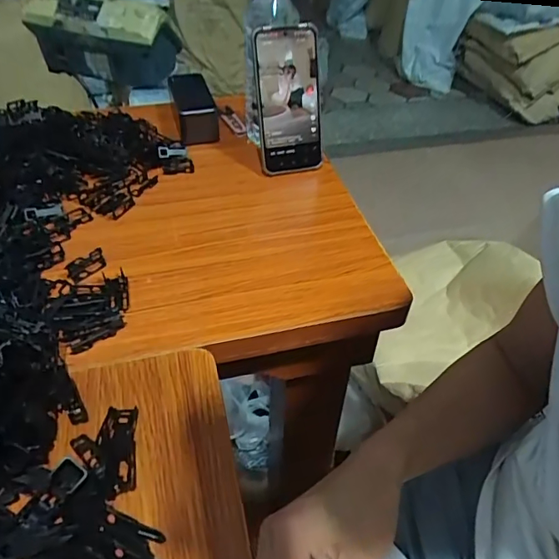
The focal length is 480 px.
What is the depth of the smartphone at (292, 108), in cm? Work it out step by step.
Opposite edges: (285, 25), (290, 172)
Real span parallel to the image plane ~ 18.0 cm
Span in the image = sqrt((290 - 285)**2 + (172 - 25)**2) = 147 px
Distance = focal length * real span / span in the image = 480 * 18.0 / 147 = 58.8 cm
